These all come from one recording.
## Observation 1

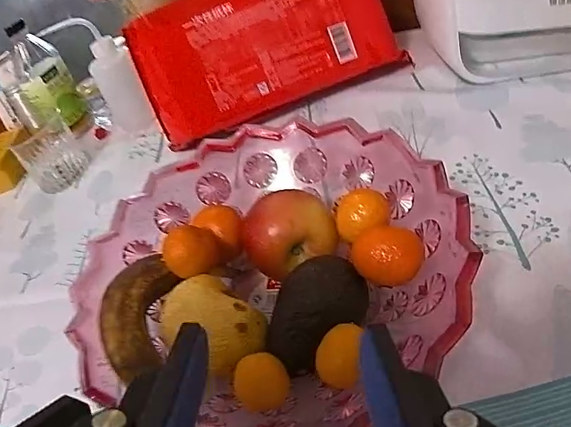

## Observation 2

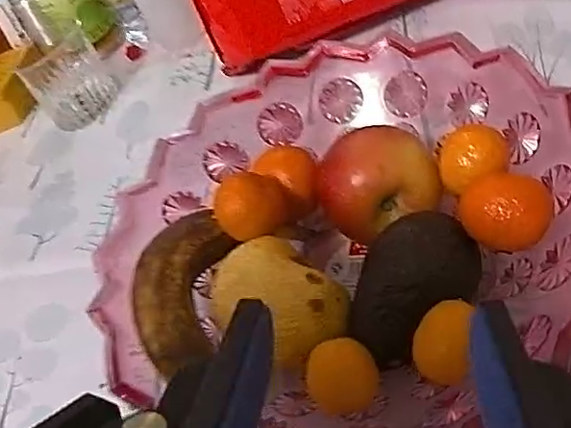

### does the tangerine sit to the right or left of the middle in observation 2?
right

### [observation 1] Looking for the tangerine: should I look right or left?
right

